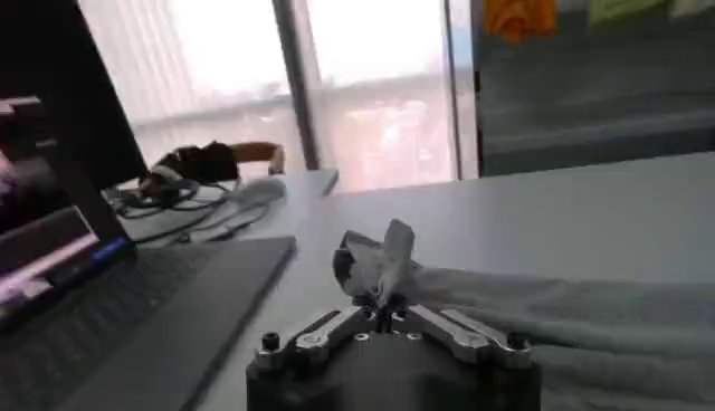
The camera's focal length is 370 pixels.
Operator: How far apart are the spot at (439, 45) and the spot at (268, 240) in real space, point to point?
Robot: About 1.39 m apart.
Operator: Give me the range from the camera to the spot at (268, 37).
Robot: The depth is 1.72 m.
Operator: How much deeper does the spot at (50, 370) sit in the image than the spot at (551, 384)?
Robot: Approximately 0.08 m.
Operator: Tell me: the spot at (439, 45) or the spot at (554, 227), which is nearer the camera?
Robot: The spot at (554, 227) is the nearer one.
